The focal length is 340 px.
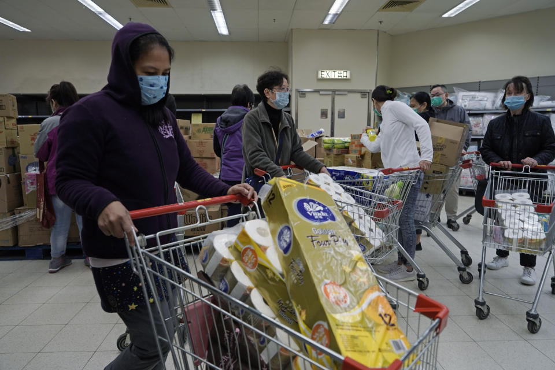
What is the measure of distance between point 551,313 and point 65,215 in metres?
4.33

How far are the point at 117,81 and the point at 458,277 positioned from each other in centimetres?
327

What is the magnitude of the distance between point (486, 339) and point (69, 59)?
10963 mm

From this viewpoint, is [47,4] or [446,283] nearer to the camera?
[446,283]

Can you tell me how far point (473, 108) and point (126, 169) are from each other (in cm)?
797

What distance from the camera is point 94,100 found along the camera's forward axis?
3.69 ft

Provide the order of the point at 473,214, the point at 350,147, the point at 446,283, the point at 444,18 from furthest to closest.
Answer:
1. the point at 444,18
2. the point at 473,214
3. the point at 350,147
4. the point at 446,283

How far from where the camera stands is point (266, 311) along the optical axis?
2.95 feet

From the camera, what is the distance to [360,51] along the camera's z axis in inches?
340

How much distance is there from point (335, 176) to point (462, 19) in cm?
761

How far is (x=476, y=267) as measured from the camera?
3.47 m

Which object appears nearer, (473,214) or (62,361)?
(62,361)

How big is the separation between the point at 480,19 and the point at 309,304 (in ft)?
31.2

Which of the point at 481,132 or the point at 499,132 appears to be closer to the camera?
the point at 499,132

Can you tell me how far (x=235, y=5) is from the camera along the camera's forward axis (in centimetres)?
685

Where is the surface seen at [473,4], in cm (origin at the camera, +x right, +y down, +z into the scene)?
(400, -369, 698)

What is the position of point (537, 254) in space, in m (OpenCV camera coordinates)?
(1.76, 0.47, 2.31)

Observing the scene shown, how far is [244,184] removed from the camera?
4.23 ft

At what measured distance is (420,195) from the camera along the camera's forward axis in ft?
10.9

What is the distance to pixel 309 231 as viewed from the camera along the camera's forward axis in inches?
34.9

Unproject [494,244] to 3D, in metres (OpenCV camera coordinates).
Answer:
(1.57, 0.43, 2.47)

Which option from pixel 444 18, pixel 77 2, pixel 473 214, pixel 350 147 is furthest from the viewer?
pixel 444 18

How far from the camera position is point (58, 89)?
3121 mm
